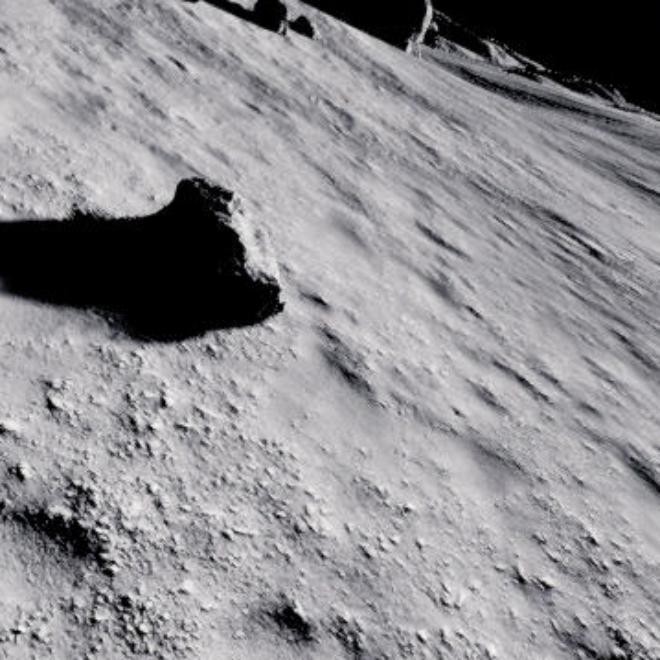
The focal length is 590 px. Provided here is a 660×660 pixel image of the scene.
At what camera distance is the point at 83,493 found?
3.85m

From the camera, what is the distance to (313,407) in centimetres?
545

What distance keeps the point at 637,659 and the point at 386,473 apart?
97.9 inches

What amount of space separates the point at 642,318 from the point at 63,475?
41.8 feet

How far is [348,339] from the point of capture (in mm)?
6739

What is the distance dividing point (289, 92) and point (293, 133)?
4061 mm

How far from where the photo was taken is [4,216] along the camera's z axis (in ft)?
19.4

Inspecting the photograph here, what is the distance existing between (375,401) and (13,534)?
328cm

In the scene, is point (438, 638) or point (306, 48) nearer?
point (438, 638)

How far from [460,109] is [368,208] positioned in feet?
84.9

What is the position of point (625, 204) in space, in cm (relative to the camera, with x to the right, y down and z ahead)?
(1549, -655, 2851)

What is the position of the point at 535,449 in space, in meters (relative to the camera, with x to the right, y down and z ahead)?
(2.37, 1.36, 6.44)

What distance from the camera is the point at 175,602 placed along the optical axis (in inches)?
138

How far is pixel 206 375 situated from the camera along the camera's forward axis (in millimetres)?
5203

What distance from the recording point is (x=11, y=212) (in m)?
6.01

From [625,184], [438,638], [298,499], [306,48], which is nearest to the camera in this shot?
[438,638]

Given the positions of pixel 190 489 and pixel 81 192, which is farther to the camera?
pixel 81 192

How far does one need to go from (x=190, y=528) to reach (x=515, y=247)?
1159cm

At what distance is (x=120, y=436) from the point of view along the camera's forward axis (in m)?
4.31

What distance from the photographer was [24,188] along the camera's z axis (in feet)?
21.2

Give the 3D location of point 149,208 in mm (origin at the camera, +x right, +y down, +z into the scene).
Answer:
(-2025, -1426, 7266)

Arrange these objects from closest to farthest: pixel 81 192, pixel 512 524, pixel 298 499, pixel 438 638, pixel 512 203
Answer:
pixel 438 638, pixel 298 499, pixel 512 524, pixel 81 192, pixel 512 203

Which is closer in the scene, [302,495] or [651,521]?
[302,495]
